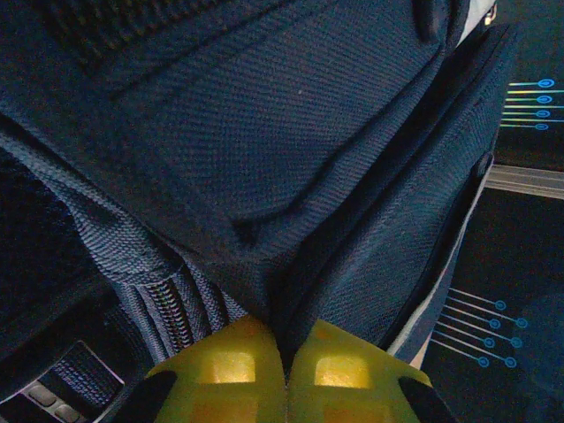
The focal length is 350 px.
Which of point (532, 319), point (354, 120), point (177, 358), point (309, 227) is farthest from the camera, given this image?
point (532, 319)

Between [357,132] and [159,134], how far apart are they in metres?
0.068

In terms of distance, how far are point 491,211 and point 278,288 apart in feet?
2.518

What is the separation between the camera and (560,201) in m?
0.655

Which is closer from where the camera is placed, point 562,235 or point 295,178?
point 295,178

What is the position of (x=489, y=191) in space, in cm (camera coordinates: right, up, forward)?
(44.5, 4.2, 73.2)

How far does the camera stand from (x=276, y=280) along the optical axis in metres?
0.088

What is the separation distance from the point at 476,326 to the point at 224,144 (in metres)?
0.740

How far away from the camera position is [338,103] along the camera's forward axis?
0.110 meters

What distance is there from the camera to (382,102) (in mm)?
123

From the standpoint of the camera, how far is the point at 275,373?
0.208 feet

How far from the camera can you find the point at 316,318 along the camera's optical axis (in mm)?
84

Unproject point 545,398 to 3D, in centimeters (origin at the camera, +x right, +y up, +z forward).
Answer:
(44.7, -31.7, 57.8)

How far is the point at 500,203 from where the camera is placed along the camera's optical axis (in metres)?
0.711

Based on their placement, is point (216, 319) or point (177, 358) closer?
point (177, 358)

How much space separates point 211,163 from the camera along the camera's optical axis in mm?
81

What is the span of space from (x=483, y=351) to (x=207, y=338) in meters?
0.732
